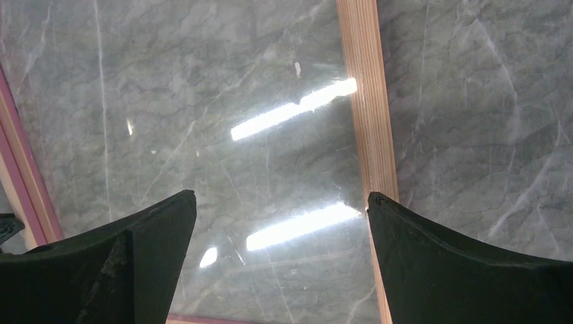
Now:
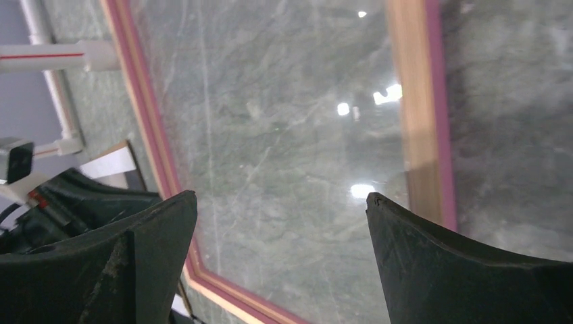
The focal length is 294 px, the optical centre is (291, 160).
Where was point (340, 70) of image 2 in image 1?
[280, 26]
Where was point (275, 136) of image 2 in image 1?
[201, 107]
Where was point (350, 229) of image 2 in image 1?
[294, 194]
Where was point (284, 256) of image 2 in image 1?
[214, 250]
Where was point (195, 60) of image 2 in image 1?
[83, 26]
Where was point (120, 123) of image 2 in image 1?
out of view
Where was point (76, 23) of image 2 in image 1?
out of view
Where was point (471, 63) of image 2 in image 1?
[402, 13]
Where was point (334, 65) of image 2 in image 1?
[273, 22]
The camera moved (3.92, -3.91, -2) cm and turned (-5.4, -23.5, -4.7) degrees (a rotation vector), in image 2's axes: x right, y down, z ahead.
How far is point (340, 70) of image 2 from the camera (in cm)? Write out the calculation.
Match in image 1: (280, 26)
Lens distortion: small
Without the rotation = (280, 26) rotated by (5.4, 23.5, 4.7) degrees = (423, -18)
Disparity in y = -18 - 70 = -88 px
Pixels from centre = -18 - 160 = -178 px
Depth = (focal length × move down - pixels from centre × move ahead) / disparity = (294 × (-3.91) - (-178) × (-2)) / (-88) = (-1149.54 - 356) / (-88) = -1505.54 / (-88) = 17.1 cm
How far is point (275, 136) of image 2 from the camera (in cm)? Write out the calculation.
Match in image 1: (201, 107)
Lens distortion: small
Without the rotation = (201, 107) rotated by (5.4, 23.5, 4.7) degrees = (329, 78)
Disparity in y = 78 - 136 = -58 px
Pixels from centre = 78 - 160 = -82 px
Depth = (focal length × move down - pixels from centre × move ahead) / disparity = (294 × (-3.91) - (-82) × (-2)) / (-58) = (-1149.54 - 164) / (-58) = -1313.54 / (-58) = 22.6 cm
